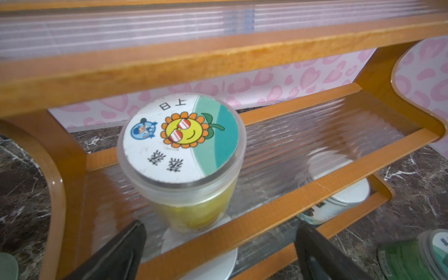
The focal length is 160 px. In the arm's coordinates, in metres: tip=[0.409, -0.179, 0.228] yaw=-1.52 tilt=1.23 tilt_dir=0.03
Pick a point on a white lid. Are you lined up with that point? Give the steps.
White lid: at (325, 161)
Going straight down, the gripper lands at: (216, 248)
Offset right in the image ≈ 0.138 m
Offset up in the image ≈ 0.087 m
Image right, in the arm's axes = (cos(yaw), sin(yaw)) = (cos(-1.52), sin(-1.52)) = (0.051, -0.999)
Image up, in the arm's axes = (-sin(yaw), cos(yaw)) = (0.999, 0.051)
Move = offset right * image right + offset up * image up = 0.138 * (0.051, -0.999) + 0.087 * (0.999, 0.051) = (0.094, -0.133) m
New position = tip + move = (0.409, -0.179) + (0.094, -0.133) = (0.503, -0.312) m
Distance to move = sqrt(0.094^2 + (-0.133)^2) = 0.163 m
Lined up (within 0.02 m)? 0.163 >= 0.02, so no
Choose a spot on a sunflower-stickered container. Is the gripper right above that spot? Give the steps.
Sunflower-stickered container: at (181, 146)
Going straight down, the gripper lands at: (216, 248)
Offset right in the image ≈ -0.024 m
Offset up in the image ≈ 0.033 m
Image right, in the arm's axes = (cos(yaw), sin(yaw)) = (cos(-1.52), sin(-1.52)) = (0.051, -0.999)
Image up, in the arm's axes = (-sin(yaw), cos(yaw)) = (0.999, 0.051)
Move = offset right * image right + offset up * image up = -0.024 * (0.051, -0.999) + 0.033 * (0.999, 0.051) = (0.032, 0.026) m
New position = tip + move = (0.409, -0.179) + (0.032, 0.026) = (0.441, -0.153) m
Distance to move = sqrt(0.032^2 + 0.026^2) = 0.041 m
Lined up (within 0.02 m)? 0.041 >= 0.02, so no
